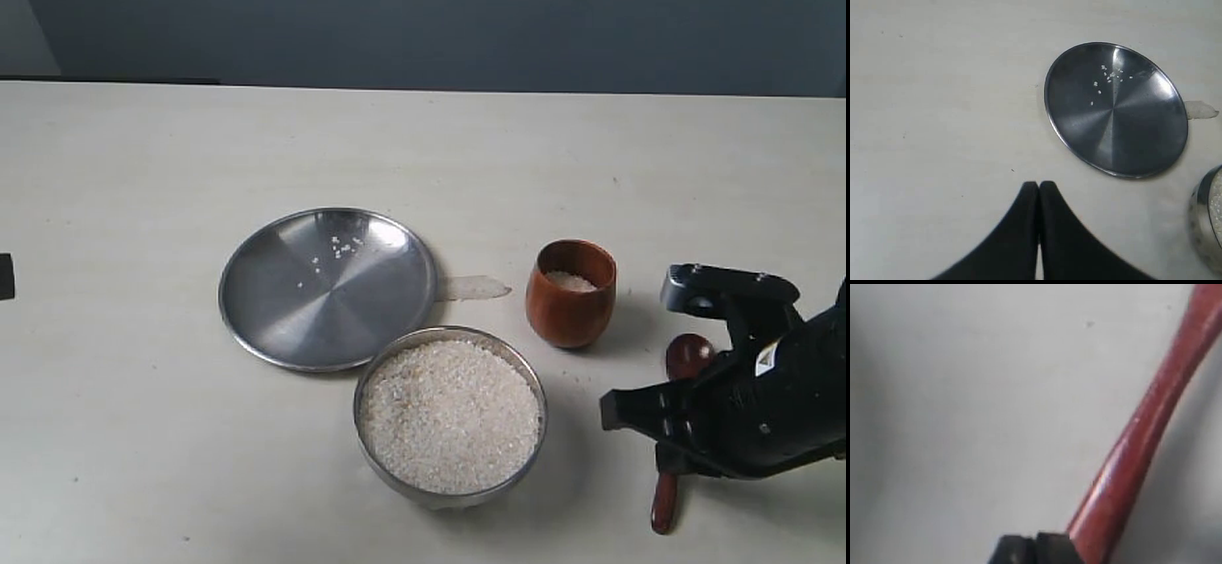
<question>What's the z-distance of the spot at column 960, row 335 from the camera?</question>
<answer>0.155 metres.</answer>
<question>How far does the spoon handle at column 1163, row 399 lie from the point of view of this shot?</question>
<answer>0.143 metres.</answer>
<question>Are the camera and the spot at column 922, row 535 separated by more than 0.07 metres?</question>
<answer>Yes.</answer>
<question>please estimate depth for the spot at column 943, row 340</question>
<answer>0.156 metres.</answer>
